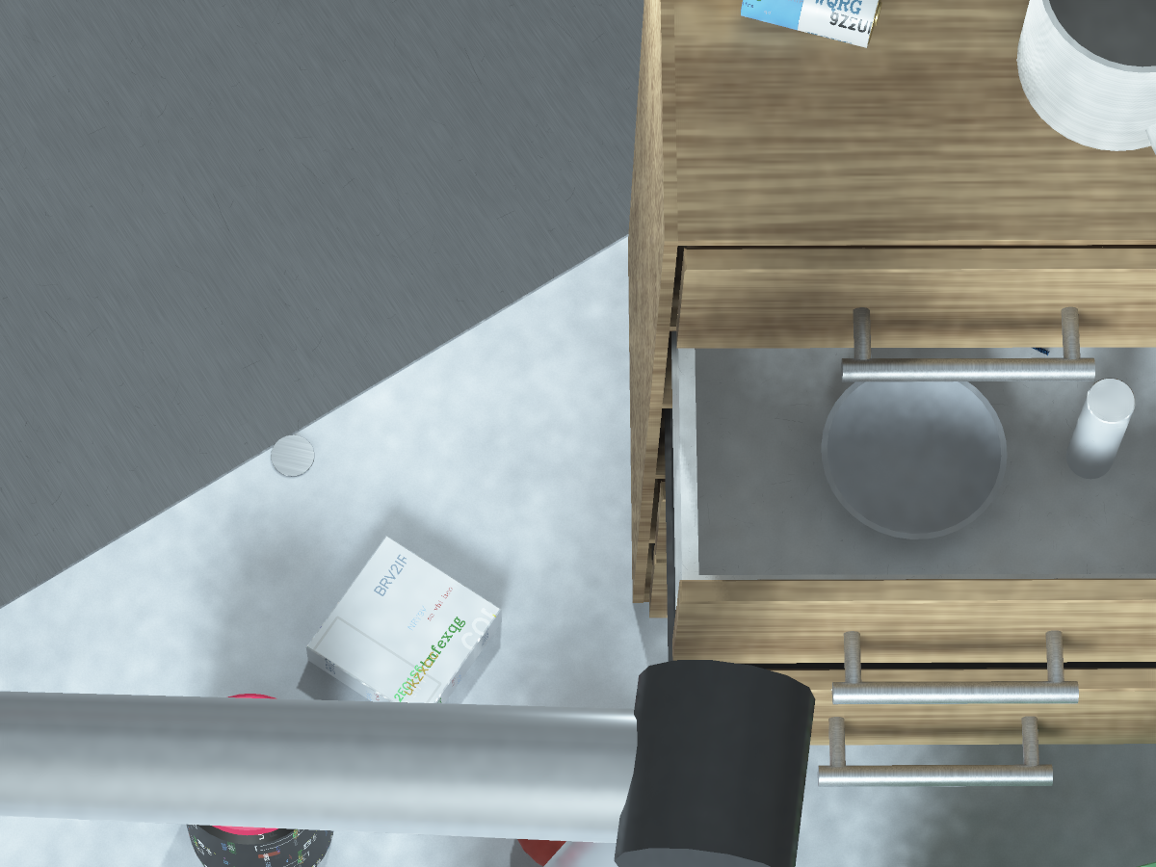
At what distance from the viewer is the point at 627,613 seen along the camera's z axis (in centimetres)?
251.3

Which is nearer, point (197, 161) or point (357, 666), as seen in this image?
point (357, 666)

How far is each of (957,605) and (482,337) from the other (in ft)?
1.89

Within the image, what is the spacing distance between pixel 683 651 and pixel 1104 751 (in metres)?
0.44

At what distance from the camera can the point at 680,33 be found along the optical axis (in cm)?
202.6

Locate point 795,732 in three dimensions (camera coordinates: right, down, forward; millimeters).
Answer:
(89, 122, 1775)

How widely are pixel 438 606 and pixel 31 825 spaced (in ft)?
0.86

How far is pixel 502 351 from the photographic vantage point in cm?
256.6

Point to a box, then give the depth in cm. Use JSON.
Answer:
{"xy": [404, 630], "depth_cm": 247.9}

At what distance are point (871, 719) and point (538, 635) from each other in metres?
0.35

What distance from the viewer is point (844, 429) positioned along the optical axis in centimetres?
217.7

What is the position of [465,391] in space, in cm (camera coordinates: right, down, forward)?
(-6.6, -2.5, 255.7)

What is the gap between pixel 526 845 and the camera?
7.945ft

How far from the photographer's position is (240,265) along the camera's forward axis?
3323 millimetres

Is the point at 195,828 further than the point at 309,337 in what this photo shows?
No

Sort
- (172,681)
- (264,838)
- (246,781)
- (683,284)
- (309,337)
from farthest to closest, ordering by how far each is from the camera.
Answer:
(309,337)
(172,681)
(264,838)
(683,284)
(246,781)

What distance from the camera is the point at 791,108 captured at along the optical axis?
2014mm

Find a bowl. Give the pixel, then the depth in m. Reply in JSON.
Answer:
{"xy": [914, 456], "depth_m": 2.183}

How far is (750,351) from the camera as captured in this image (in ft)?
7.24
